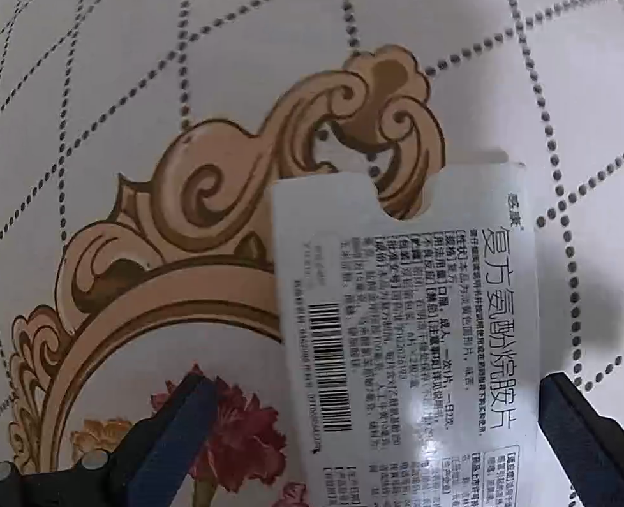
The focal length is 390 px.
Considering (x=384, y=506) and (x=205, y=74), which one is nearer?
(x=384, y=506)

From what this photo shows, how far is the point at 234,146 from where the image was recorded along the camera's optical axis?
13.0 centimetres

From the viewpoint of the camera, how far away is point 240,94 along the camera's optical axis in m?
0.130

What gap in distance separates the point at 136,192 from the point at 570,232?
15.3 centimetres

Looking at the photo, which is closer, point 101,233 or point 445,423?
point 445,423

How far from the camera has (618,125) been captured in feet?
0.363

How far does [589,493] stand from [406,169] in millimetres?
106

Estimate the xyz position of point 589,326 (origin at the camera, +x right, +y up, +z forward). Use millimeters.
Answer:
(94, -25, 110)

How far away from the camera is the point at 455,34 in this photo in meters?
0.121

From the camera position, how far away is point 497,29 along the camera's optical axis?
0.391 feet

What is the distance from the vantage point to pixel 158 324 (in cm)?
13.1

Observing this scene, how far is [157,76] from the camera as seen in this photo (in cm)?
13.5

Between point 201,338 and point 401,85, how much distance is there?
4.27 inches

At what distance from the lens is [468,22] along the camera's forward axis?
12.1 cm

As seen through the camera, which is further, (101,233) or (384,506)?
(101,233)

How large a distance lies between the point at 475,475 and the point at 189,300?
10.6 cm

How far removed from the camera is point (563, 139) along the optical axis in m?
0.113

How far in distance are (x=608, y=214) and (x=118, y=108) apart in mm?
188

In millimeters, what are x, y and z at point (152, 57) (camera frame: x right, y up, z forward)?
(-67, 78, 136)

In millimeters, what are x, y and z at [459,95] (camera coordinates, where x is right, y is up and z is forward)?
(48, 54, 120)

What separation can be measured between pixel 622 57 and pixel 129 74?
0.204 meters
